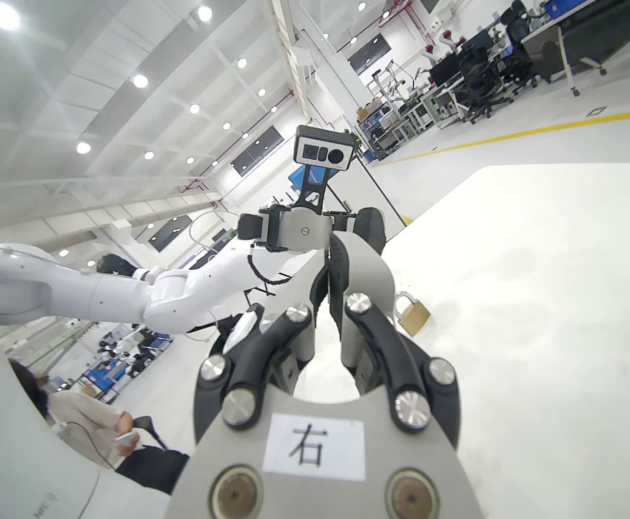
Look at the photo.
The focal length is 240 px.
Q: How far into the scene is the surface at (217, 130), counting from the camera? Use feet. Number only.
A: 16.9
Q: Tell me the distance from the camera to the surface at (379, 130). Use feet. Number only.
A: 17.7
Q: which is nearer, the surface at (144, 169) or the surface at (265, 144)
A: surface at (144, 169)
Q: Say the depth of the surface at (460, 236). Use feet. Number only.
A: 1.4
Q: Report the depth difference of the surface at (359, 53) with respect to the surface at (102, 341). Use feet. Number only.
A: 5.3
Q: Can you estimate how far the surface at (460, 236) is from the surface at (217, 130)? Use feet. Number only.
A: 19.5
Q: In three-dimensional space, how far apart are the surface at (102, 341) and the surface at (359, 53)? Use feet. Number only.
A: 26.4
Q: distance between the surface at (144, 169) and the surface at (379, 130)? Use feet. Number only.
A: 16.6
